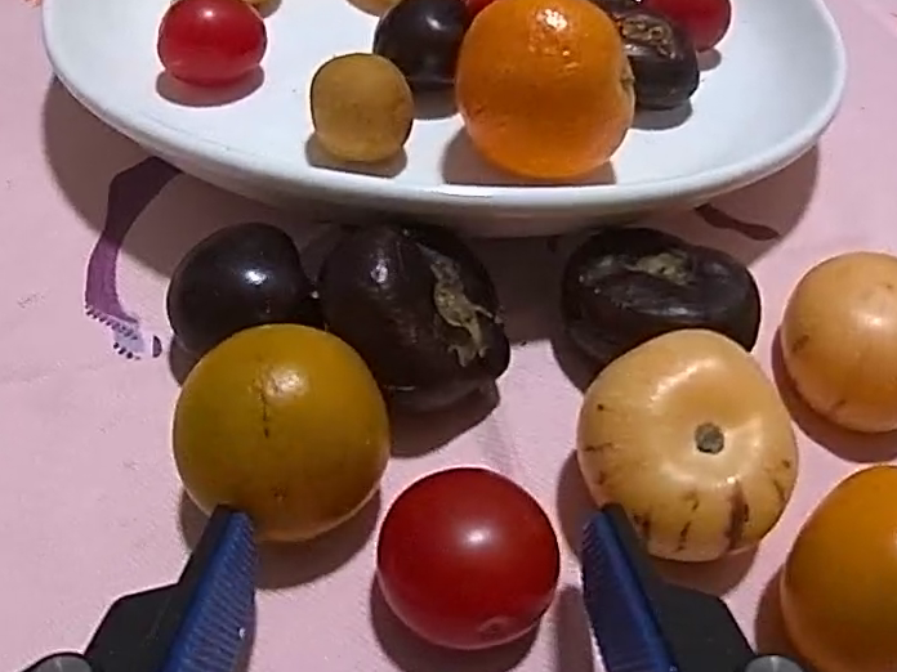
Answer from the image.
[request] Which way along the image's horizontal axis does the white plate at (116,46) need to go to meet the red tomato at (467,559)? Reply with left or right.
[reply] right
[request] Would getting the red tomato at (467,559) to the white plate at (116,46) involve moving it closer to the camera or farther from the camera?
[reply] farther
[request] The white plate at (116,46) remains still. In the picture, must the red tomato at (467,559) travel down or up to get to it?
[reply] up
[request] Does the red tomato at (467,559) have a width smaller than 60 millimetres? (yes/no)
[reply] Yes.
